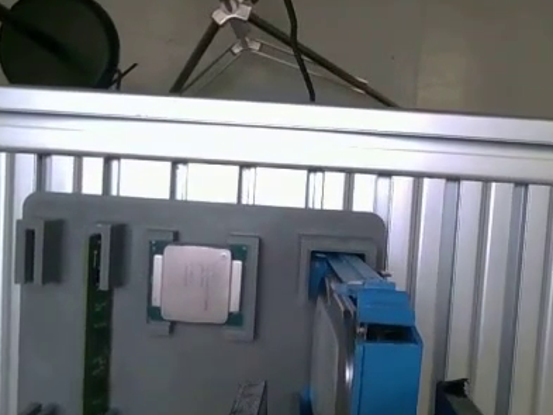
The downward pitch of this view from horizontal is 89°.
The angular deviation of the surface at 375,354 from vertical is 86°.
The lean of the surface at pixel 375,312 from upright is 23°.
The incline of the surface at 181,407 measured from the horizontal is 2°.
